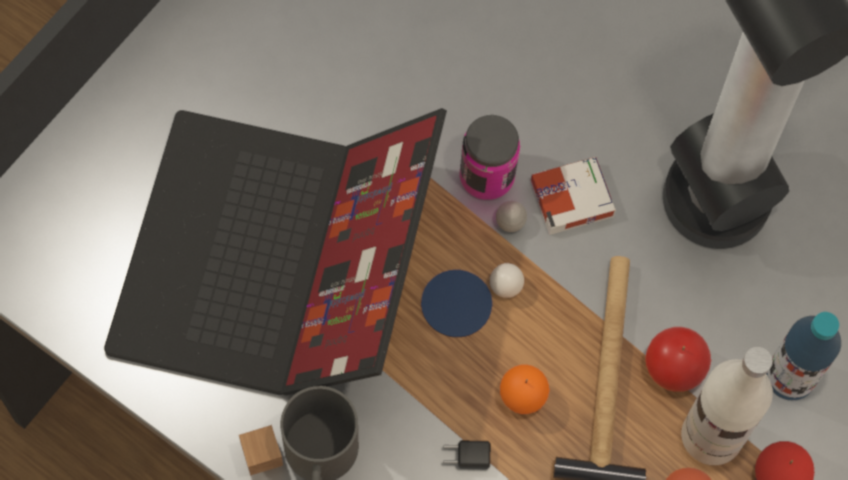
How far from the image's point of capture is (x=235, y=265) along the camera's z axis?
2.384 metres

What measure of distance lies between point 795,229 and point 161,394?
0.832 metres

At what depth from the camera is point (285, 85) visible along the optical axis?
8.175 feet

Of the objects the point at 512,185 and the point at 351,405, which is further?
the point at 512,185

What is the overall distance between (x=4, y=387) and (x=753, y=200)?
122.7 centimetres

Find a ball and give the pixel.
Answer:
(506, 280)

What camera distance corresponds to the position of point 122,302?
2363 mm

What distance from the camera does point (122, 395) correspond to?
2331 mm

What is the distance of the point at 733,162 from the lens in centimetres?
224.0

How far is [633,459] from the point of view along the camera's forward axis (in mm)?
2316

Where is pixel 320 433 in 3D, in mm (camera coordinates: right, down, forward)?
(-126, 236, 2316)

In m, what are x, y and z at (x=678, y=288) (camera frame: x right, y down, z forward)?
(0.322, 0.061, 2.401)

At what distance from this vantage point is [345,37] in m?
2.520

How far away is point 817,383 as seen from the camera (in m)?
2.359

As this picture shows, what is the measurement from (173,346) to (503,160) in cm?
46.8

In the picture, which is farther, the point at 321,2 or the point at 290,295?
the point at 321,2

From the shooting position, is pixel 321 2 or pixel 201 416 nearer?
pixel 201 416

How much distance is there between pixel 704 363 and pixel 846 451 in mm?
212

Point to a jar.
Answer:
(489, 157)
